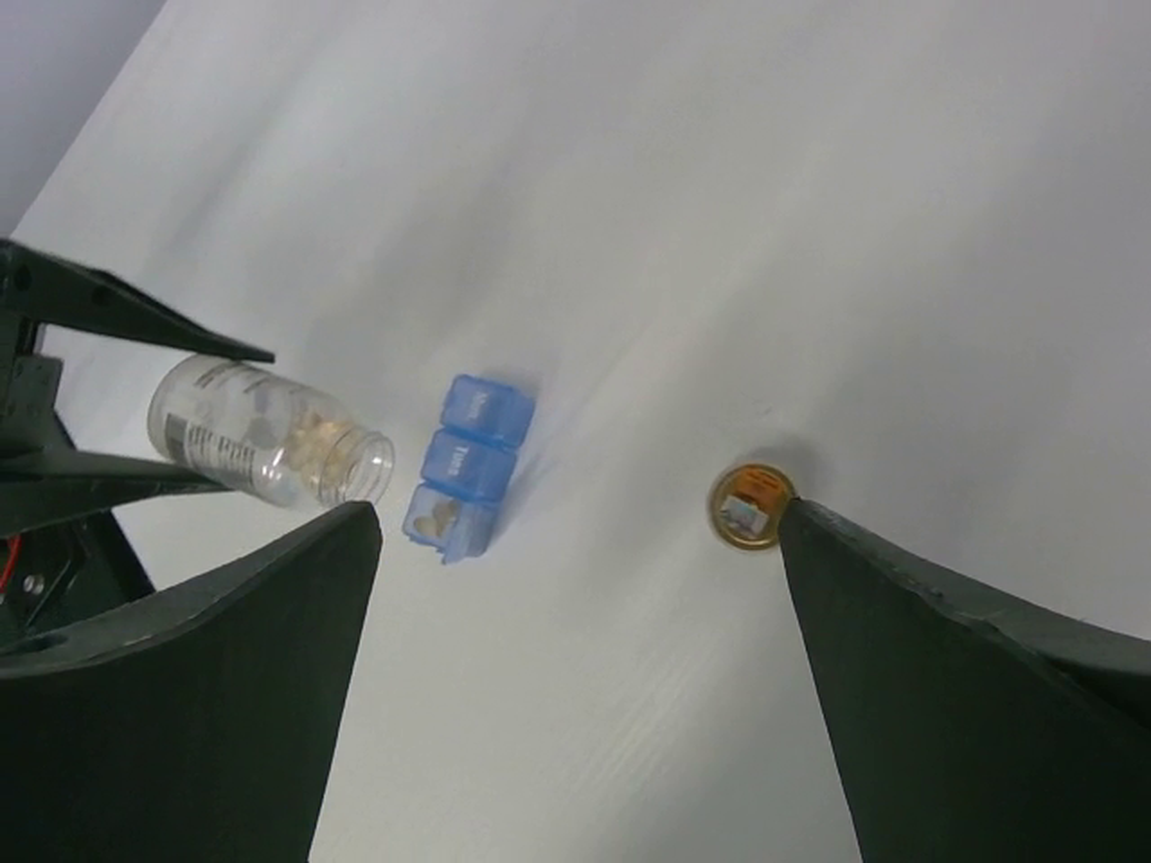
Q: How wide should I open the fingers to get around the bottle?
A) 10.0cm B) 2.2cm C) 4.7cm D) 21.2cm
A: C
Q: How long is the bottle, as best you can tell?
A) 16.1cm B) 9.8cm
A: B
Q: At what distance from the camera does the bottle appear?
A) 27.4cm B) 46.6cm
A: A
